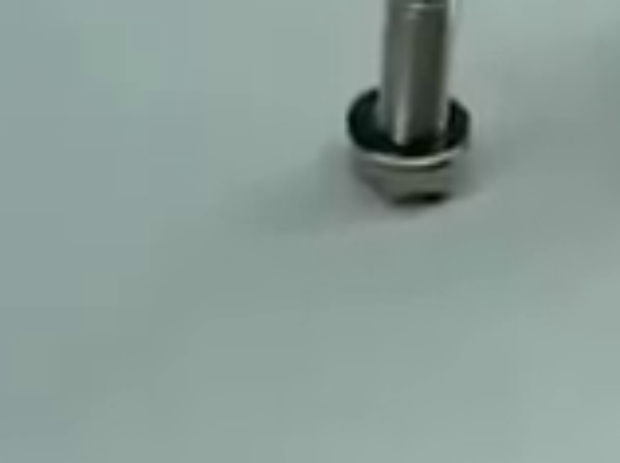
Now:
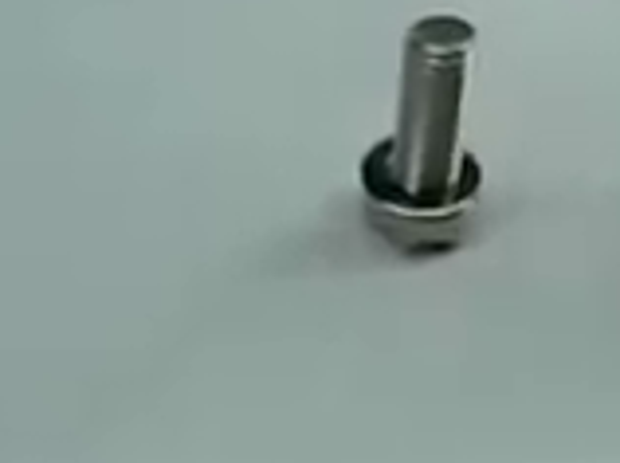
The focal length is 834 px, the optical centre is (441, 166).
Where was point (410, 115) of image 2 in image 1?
[395, 62]
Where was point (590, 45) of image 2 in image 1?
out of view
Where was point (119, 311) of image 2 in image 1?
[105, 272]
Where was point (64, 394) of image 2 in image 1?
[51, 357]
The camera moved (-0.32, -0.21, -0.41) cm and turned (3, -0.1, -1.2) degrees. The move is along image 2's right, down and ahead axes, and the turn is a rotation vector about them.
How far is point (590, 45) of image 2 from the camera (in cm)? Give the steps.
In image 1: out of view, so can't triangulate
Depth ≈ 34.6 cm
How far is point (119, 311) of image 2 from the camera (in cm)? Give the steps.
In image 1: (105, 272)
Lens distortion: too large to triangulate
Depth ≈ 21.8 cm
